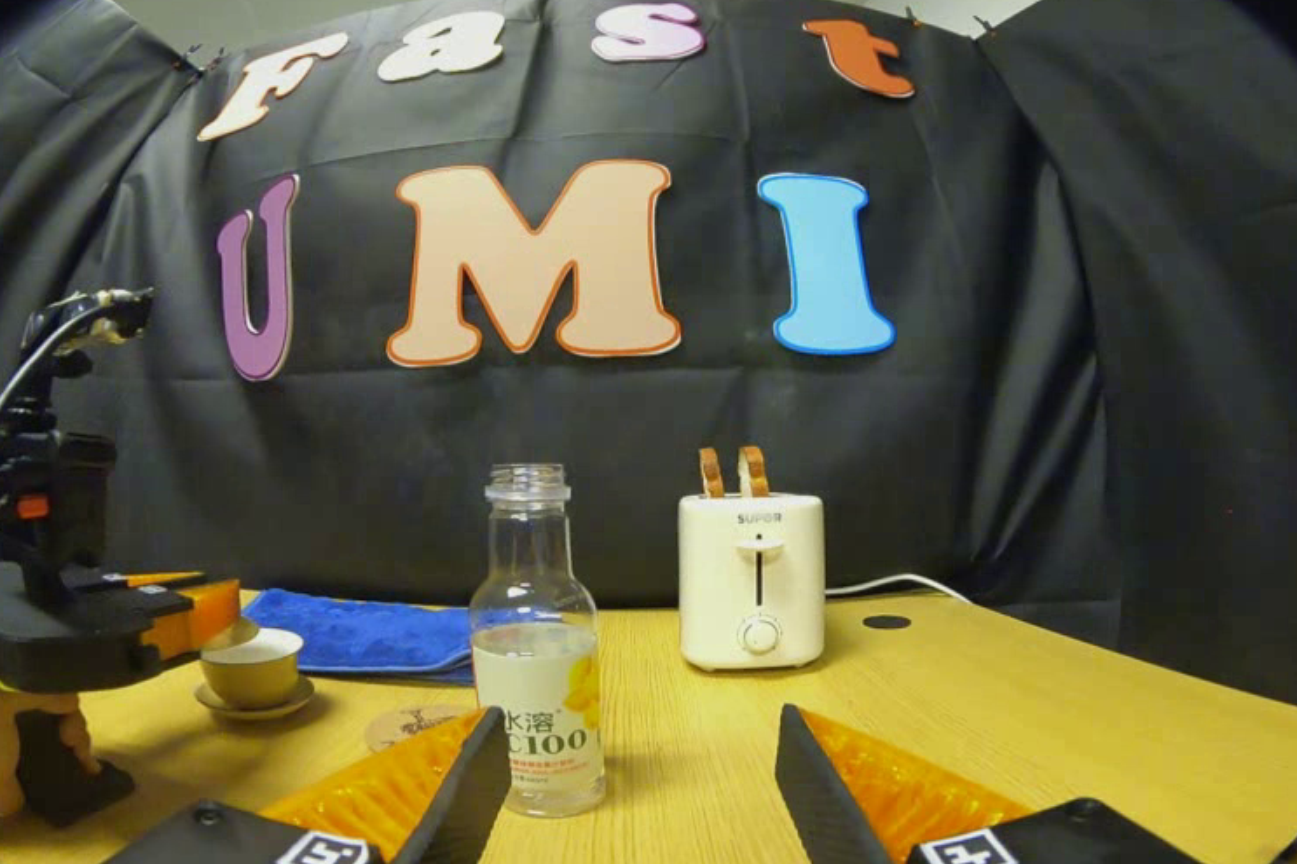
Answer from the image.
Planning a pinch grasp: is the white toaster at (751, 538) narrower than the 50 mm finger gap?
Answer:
nope
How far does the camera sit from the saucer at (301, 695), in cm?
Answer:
33.9 cm.
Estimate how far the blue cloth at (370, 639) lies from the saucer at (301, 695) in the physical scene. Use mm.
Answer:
~137 mm
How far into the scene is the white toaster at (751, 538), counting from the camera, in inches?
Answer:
It's 18.8 in away.
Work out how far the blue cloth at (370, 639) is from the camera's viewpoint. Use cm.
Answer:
Approximately 47.5 cm.
